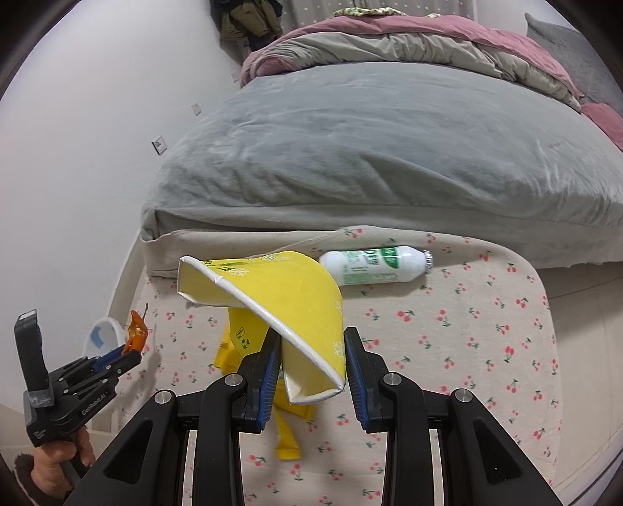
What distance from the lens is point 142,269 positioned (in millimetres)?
813

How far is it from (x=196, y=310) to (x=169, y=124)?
1238 mm

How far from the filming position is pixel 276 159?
226 millimetres

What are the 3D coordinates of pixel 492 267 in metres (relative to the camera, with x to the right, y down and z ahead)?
(0.210, -0.007, 0.224)

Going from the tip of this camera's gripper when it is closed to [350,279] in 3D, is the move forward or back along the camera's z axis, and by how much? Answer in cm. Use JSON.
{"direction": "forward", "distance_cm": 10.5}

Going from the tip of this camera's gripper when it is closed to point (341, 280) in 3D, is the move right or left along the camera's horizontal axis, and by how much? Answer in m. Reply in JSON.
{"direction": "right", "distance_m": 0.026}

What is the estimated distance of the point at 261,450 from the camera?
184 mm

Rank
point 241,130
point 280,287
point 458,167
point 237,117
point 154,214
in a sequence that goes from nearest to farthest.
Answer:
point 280,287 < point 458,167 < point 154,214 < point 241,130 < point 237,117

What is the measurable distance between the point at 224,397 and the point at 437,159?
10.53 inches

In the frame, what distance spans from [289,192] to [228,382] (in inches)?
7.78

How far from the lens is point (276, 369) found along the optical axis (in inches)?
3.57

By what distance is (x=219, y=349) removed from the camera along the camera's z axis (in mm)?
240

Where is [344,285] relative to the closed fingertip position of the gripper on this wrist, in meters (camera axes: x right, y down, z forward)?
(0.031, -0.024, 0.115)

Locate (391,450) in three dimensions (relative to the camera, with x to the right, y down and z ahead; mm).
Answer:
(20, 46, 47)

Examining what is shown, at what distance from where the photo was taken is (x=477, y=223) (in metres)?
0.226

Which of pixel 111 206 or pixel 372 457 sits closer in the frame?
pixel 372 457

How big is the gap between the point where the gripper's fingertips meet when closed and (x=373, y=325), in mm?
117

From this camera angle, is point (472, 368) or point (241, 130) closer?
point (472, 368)

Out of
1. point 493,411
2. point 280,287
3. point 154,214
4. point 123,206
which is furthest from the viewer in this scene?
point 123,206

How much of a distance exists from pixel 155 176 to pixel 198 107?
1.430 m

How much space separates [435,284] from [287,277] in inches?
7.38

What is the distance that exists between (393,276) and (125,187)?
1.045 m

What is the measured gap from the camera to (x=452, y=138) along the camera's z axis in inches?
8.90

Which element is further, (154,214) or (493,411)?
(154,214)

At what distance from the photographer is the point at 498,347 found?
18.2 centimetres

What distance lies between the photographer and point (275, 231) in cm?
24.5

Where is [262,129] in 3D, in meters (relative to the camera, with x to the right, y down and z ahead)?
(-0.066, -0.186, 0.266)
